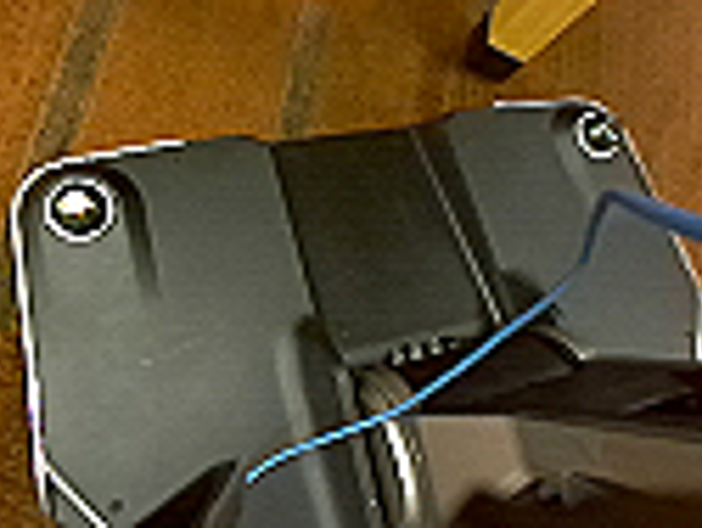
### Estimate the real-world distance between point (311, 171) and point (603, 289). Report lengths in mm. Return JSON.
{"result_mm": 325}

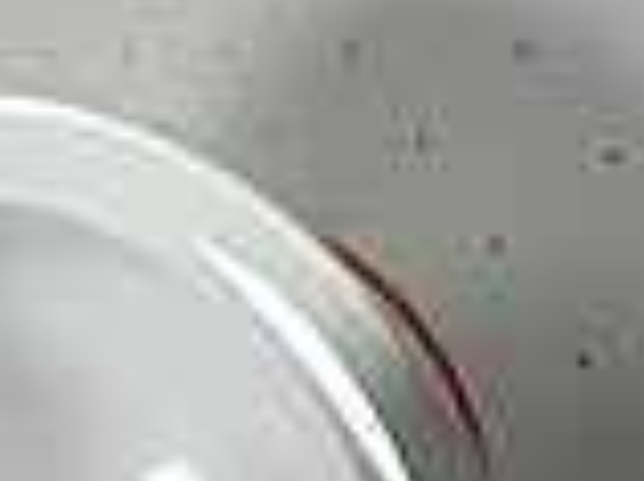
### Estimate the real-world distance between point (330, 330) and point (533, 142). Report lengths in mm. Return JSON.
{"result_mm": 59}

